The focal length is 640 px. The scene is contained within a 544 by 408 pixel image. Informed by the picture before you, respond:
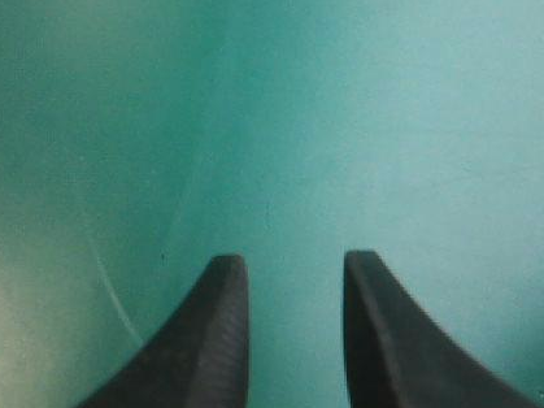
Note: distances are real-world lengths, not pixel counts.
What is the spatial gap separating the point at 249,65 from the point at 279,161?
0.05 metres

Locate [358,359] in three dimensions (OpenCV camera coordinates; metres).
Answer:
(0.014, 0.024, 0.103)

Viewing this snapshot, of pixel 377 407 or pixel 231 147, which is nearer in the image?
pixel 377 407

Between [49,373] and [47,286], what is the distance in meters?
0.03

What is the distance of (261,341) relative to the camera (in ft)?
0.86

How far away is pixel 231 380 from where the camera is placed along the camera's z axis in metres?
0.10

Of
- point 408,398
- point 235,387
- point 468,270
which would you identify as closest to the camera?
point 408,398

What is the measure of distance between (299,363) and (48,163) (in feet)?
0.43

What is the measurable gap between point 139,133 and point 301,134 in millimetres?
70

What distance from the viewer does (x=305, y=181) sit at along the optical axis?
0.898 feet

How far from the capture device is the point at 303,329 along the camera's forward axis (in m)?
0.26

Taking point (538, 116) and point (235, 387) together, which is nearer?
point (235, 387)

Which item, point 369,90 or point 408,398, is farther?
point 369,90

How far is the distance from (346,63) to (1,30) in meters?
0.15

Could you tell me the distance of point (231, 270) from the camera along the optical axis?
0.11m

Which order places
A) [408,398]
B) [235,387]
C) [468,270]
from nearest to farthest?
1. [408,398]
2. [235,387]
3. [468,270]

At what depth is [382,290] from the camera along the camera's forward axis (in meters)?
0.10

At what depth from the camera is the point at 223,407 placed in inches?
3.63

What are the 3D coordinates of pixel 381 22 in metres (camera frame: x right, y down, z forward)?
(0.050, -0.084, 0.289)

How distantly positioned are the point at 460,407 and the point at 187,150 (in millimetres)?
215

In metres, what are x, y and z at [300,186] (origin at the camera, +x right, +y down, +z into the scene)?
(0.012, -0.007, 0.273)

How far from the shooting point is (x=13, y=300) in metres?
0.26

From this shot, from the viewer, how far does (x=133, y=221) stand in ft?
0.88
